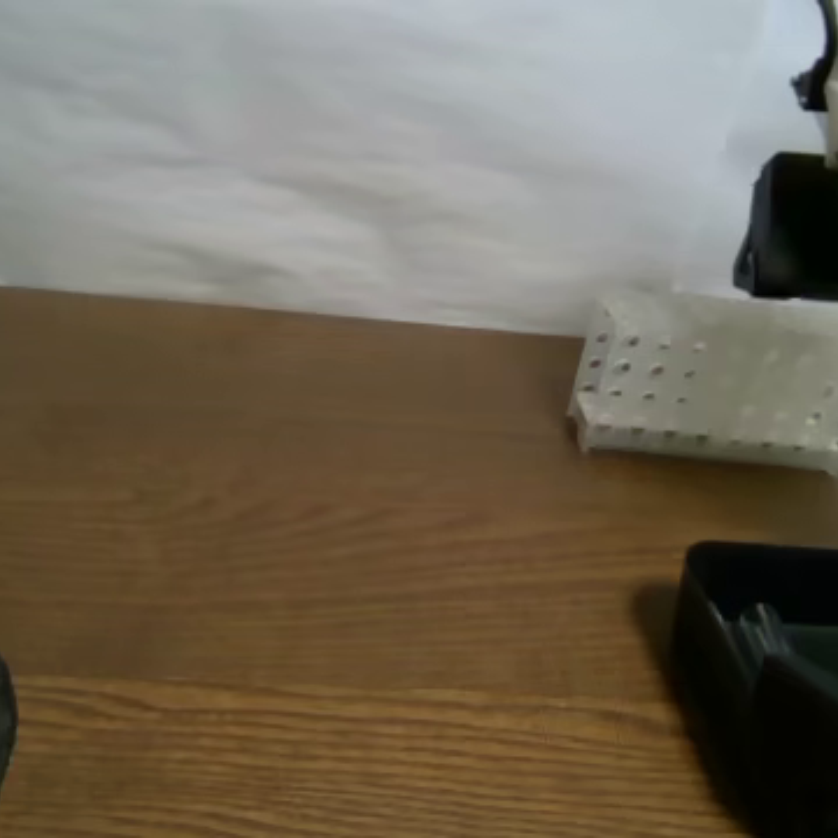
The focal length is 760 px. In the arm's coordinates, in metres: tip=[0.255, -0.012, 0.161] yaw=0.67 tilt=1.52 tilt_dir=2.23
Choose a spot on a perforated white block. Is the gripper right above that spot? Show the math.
Perforated white block: pixel (729, 382)
Spot straight below the gripper: below the picture
Gap right in the picture ≈ 0.223 m
Gap up in the picture ≈ 0.357 m
Picture right, in the arm's axes = (cos(yaw), sin(yaw)) = (cos(0.67), sin(0.67)) = (0.784, 0.621)
Picture up, in the arm's axes = (-sin(yaw), cos(yaw)) = (-0.621, 0.784)
Move = gap right · picture right + gap up · picture up = 0.223 · (0.784, 0.621) + 0.357 · (-0.621, 0.784) = (-0.047, 0.418) m
New position = tip + move = (0.255, -0.012) + (-0.047, 0.418) = (0.208, 0.406) m
Distance to move = √((-0.047)² + 0.418²) = 0.421 m
Lined up (within 0.02 m)? 0.421 ≥ 0.02, so no
